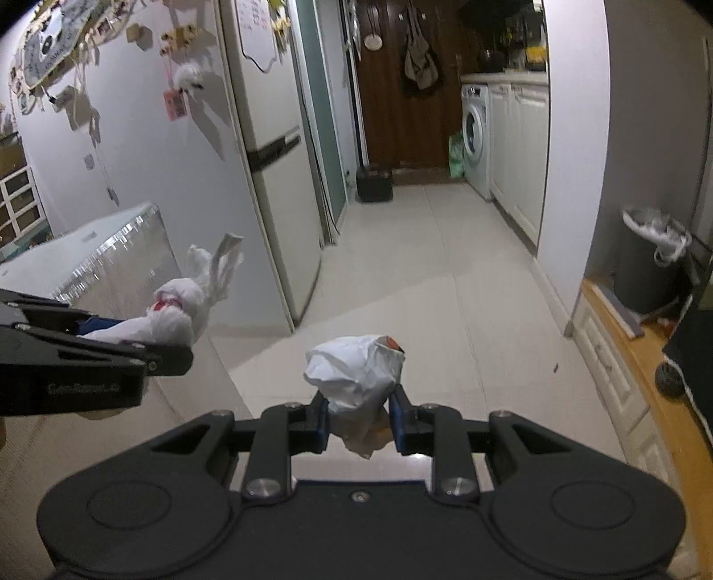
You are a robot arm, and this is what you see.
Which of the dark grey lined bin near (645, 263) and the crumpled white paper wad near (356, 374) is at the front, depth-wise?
the crumpled white paper wad
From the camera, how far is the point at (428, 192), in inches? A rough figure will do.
The depth is 95 inches.
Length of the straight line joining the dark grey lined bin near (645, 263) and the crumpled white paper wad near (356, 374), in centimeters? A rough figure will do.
About 99 centimeters.
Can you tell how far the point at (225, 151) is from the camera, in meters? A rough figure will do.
Somewhere near 0.86 meters.
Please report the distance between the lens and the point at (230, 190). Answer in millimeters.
Depth: 936 millimeters.
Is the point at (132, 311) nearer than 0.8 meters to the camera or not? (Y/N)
Y
